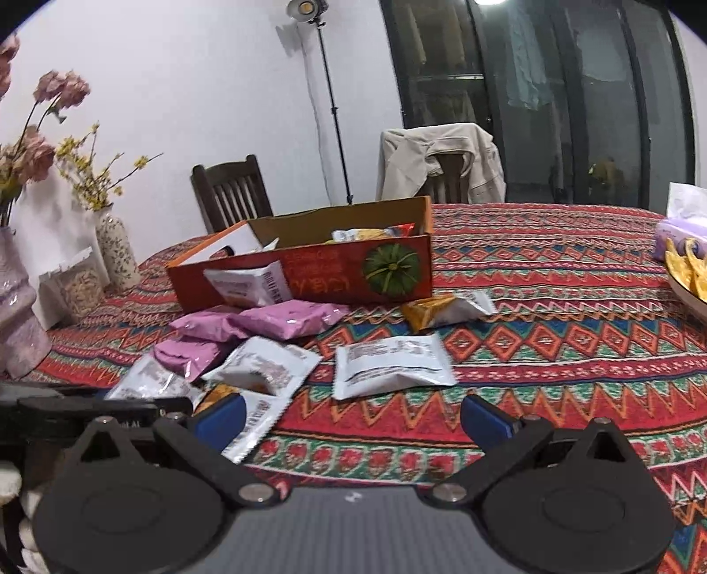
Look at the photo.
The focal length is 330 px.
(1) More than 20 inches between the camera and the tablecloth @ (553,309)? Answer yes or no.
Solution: no
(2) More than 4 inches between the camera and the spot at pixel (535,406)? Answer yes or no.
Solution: yes
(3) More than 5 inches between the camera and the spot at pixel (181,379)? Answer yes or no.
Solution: yes
